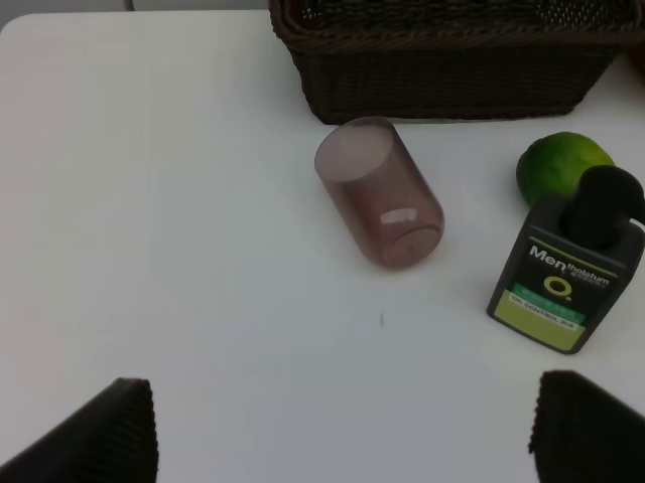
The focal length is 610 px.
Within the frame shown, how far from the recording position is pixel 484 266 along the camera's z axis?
1.472 feet

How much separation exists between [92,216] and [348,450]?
0.260 metres

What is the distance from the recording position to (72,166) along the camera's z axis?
49.8cm

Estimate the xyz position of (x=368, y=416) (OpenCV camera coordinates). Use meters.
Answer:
(0.025, 0.106, 0.381)

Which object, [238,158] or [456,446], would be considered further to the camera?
[238,158]

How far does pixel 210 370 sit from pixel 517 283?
0.661 feet

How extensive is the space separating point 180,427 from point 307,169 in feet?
0.747

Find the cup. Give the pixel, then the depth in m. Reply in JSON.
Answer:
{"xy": [380, 192], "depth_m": 0.409}

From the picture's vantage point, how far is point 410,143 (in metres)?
0.522

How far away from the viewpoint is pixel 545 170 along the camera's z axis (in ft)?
1.466

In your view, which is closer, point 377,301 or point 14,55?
point 377,301

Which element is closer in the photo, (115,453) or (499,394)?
(115,453)

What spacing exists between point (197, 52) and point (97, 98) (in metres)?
0.104

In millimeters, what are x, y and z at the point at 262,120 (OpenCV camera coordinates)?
(-57, -110, 535)

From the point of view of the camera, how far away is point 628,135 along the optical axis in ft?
1.738

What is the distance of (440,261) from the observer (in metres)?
0.451

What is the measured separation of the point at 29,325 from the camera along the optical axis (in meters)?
0.414

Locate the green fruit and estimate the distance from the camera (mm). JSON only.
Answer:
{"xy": [561, 164], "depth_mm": 440}

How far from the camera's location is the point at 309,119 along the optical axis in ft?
1.764
